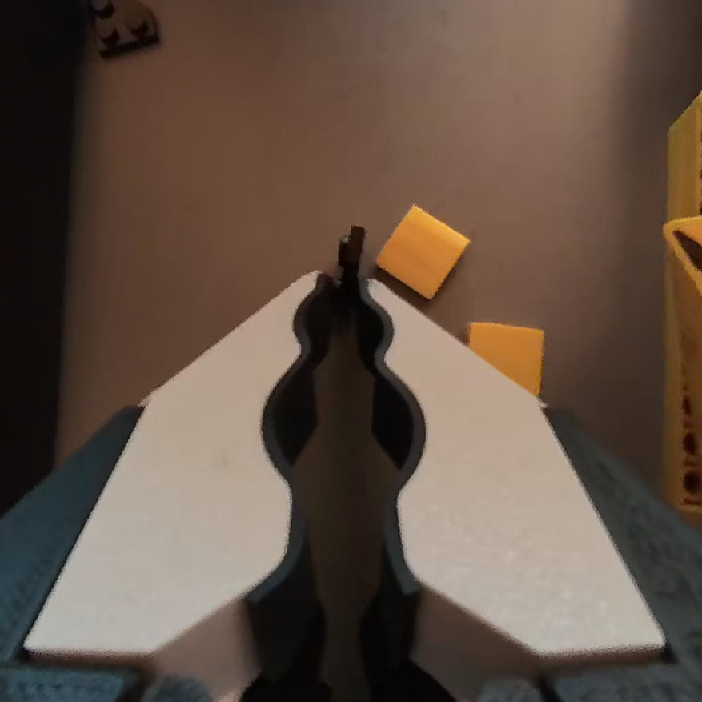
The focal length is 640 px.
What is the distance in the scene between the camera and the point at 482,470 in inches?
3.31

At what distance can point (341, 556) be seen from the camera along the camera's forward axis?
14.7cm

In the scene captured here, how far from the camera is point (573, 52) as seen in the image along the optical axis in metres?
0.16

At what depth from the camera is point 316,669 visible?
14.3 centimetres

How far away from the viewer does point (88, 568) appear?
0.236 feet

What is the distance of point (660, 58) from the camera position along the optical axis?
0.16 metres

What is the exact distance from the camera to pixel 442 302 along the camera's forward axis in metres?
0.15

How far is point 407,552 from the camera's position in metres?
0.07

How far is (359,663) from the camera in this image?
0.469 ft
